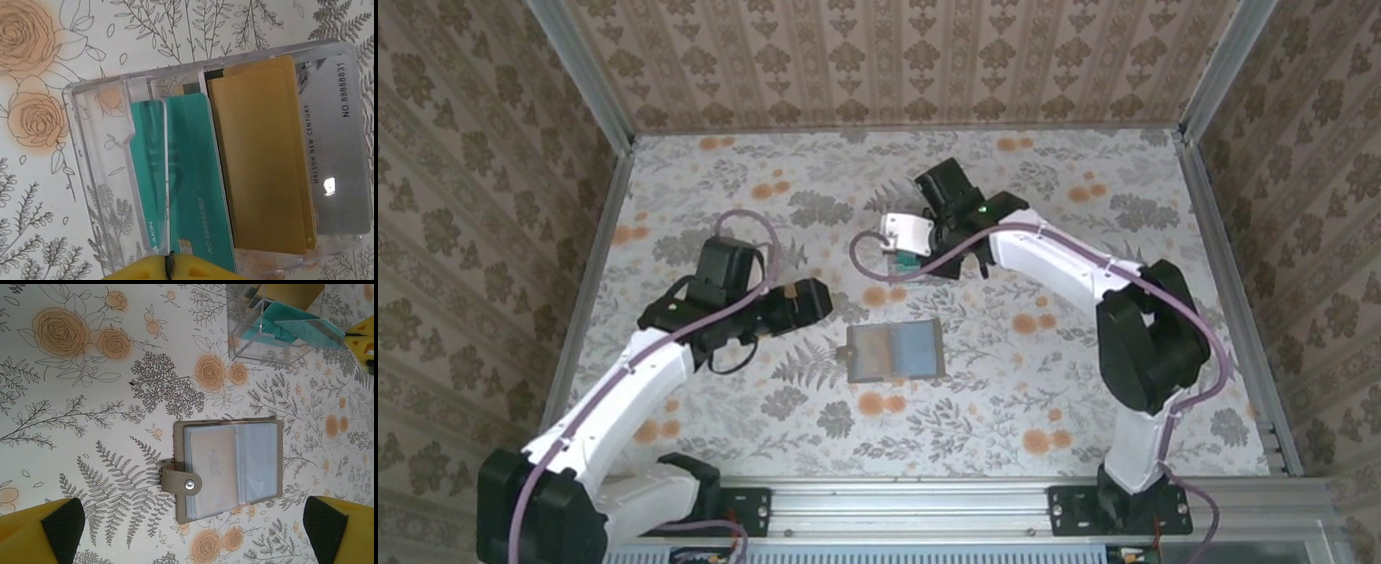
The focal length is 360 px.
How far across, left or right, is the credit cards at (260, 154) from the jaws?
right by 1.7 inches
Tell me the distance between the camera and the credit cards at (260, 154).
6.3 inches
